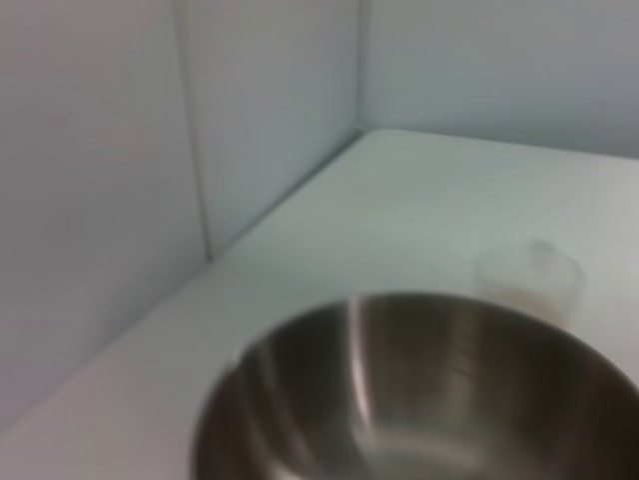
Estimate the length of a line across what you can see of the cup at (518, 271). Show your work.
Real size ≈ 8.5 cm
Opposite edges: (483, 258), (578, 293)
Apparent size = √((578 - 483)² + (293 - 258)²) = 101 px
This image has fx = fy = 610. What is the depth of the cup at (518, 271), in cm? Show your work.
Distance = focal length · real size / apparent size = 610 · 8.5 / 101 = 51.3 cm
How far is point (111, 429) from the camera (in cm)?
41.1
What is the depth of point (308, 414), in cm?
37.2
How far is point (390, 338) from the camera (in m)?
0.383
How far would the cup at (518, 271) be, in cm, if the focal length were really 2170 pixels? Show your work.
Distance = focal length · real size / apparent size = 2170 · 8.5 / 101 = 182.6 cm
